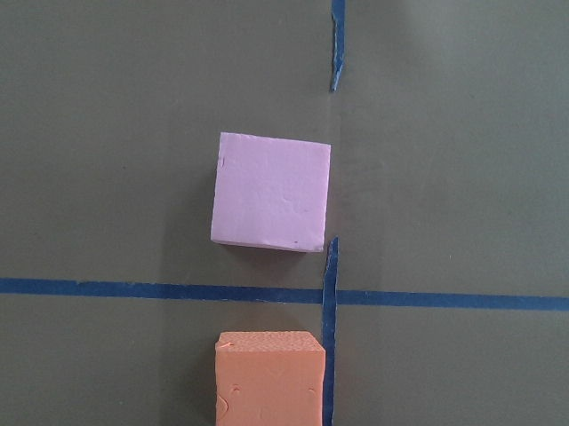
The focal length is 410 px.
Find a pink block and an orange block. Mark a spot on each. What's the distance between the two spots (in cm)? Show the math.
Pink block: at (271, 184), depth ≈ 22.8 cm
Orange block: at (269, 372), depth ≈ 22.0 cm
Difference in the image plane ≈ 10.1 cm
Depth difference = 22.8 - 22.0 = 0.8 cm
Straight-line distance = sqrt(difference in the image plane^2 + depth difference^2) = sqrt(10.1^2 + 0.8^2) = 10.1 cm
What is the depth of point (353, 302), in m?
0.28
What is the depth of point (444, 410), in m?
0.28
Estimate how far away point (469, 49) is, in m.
0.31
